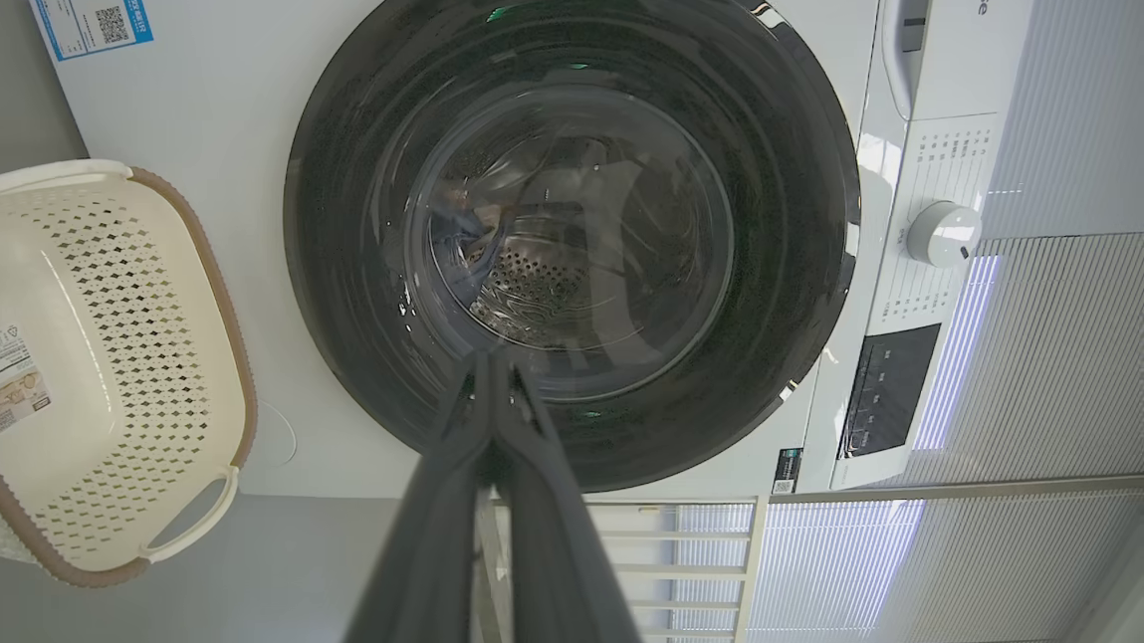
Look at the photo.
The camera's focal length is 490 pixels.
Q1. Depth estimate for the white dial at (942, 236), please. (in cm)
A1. Roughly 38.3 cm.

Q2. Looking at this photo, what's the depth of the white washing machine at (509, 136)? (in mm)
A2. Around 409 mm.

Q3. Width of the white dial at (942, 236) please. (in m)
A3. That'd be about 0.053 m.

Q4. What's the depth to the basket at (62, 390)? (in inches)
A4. Its depth is about 16.5 in.

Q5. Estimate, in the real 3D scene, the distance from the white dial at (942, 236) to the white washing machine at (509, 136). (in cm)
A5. approx 36.3 cm

